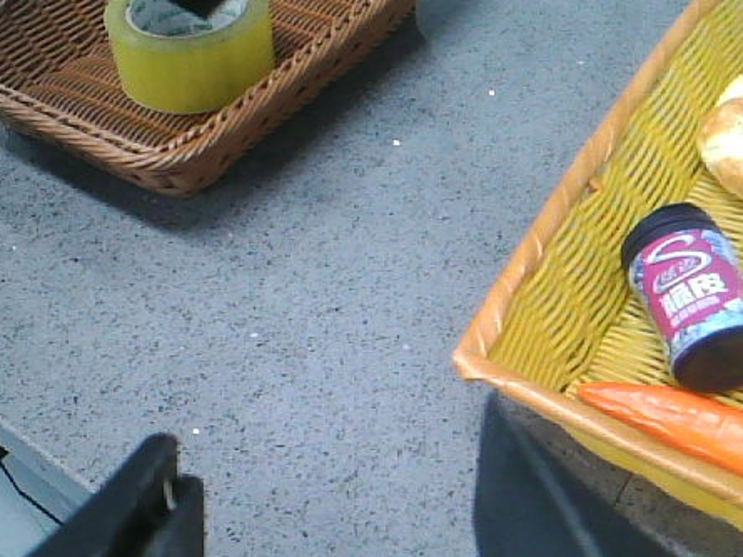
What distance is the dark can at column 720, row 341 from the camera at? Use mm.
Around 348 millimetres.
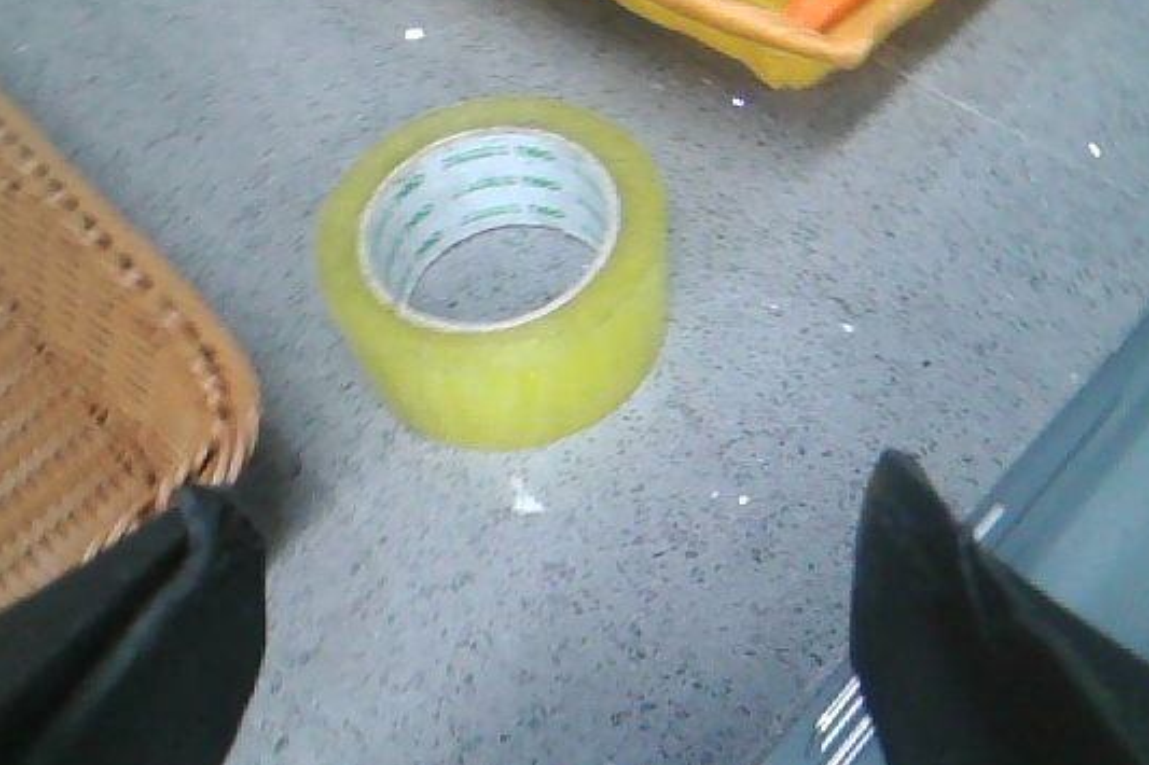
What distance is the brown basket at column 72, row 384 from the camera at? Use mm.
Around 355 millimetres.
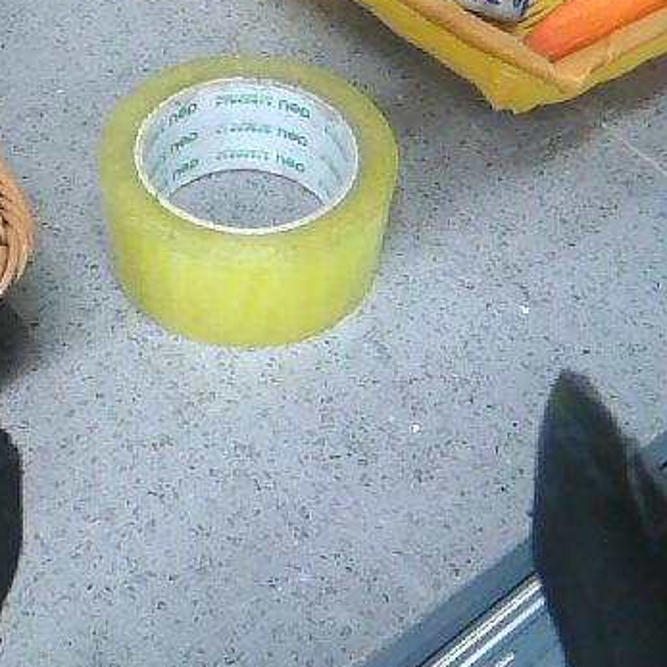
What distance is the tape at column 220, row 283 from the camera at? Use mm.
Around 318 millimetres.
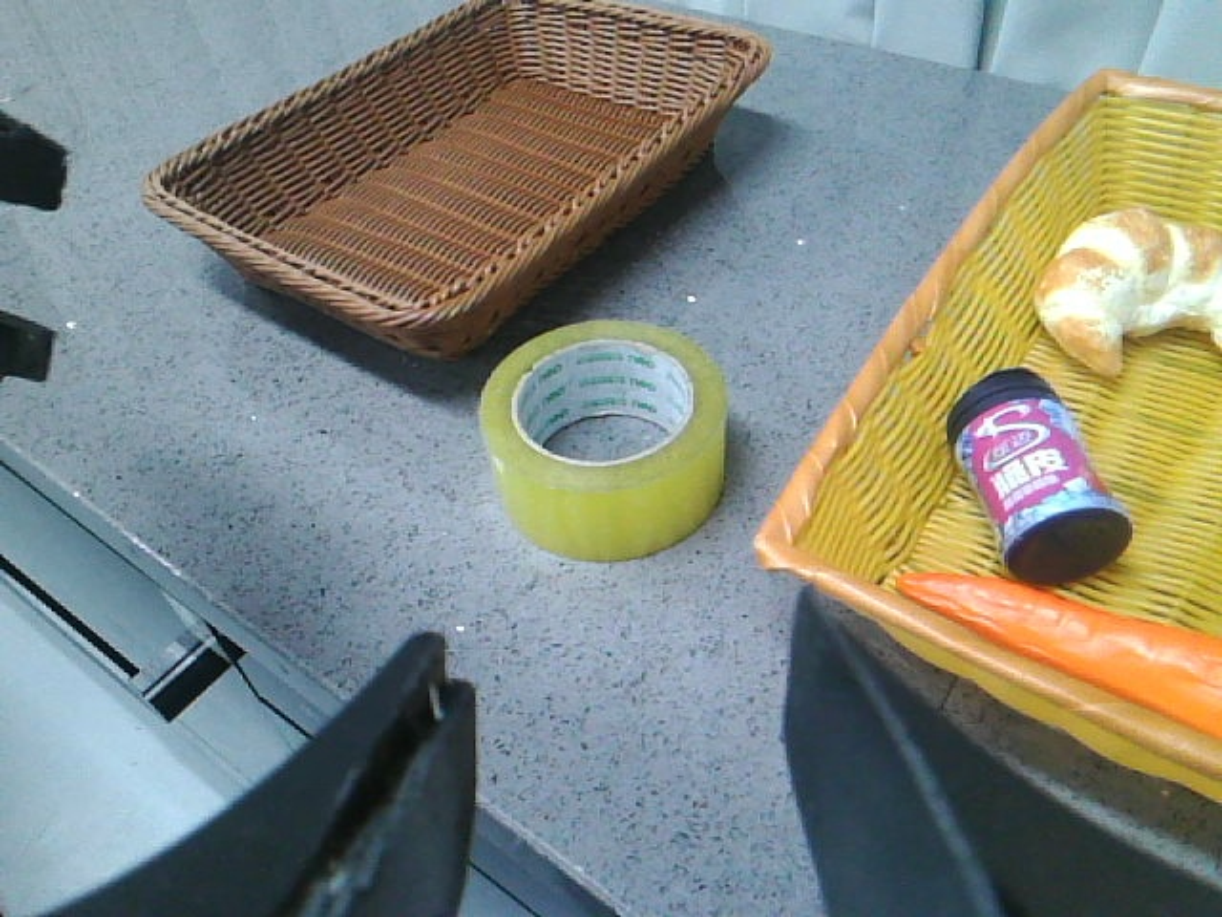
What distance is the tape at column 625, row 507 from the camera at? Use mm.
Around 389 millimetres.
